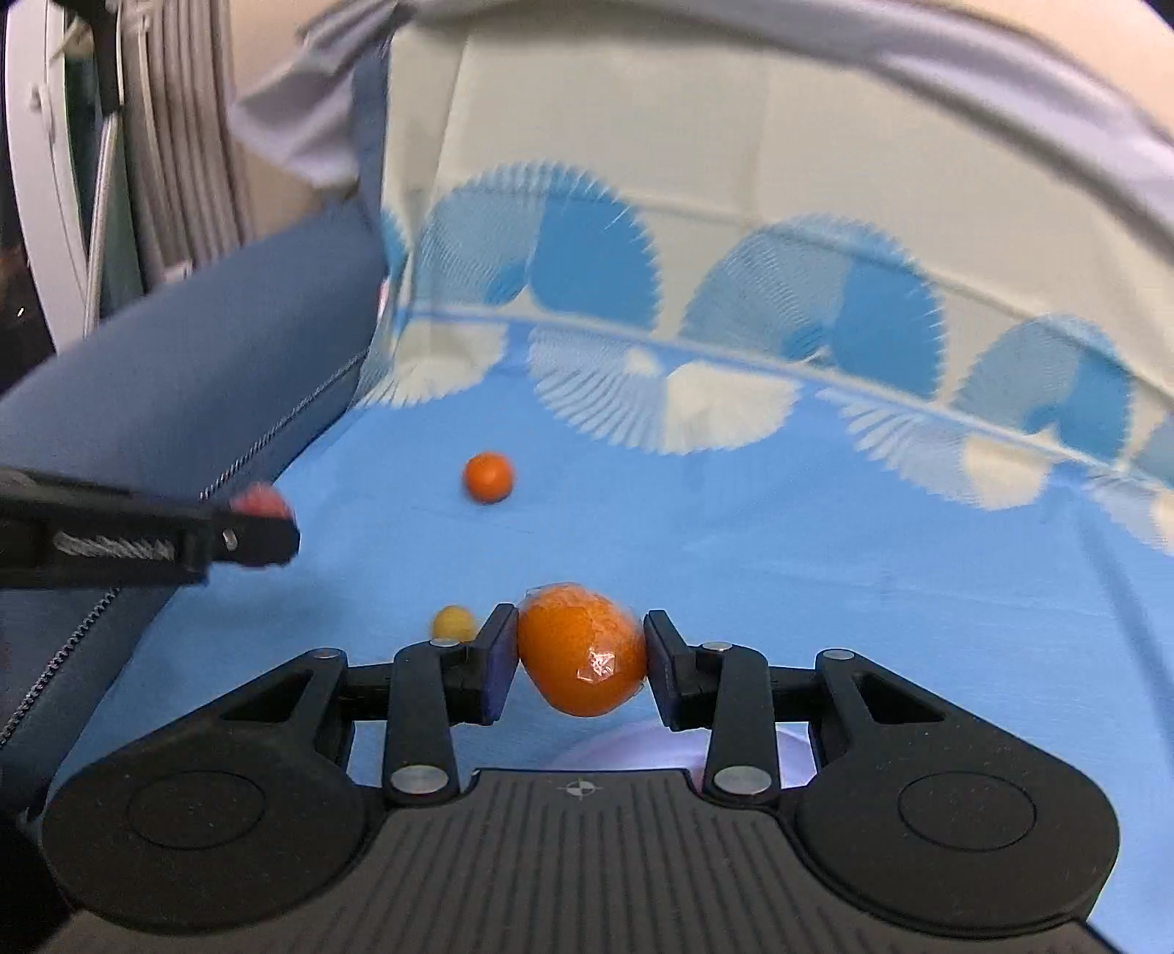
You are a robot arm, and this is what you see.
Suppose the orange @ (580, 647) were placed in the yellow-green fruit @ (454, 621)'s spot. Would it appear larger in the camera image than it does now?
no

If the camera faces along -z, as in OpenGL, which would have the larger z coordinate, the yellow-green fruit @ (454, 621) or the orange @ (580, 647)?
the orange

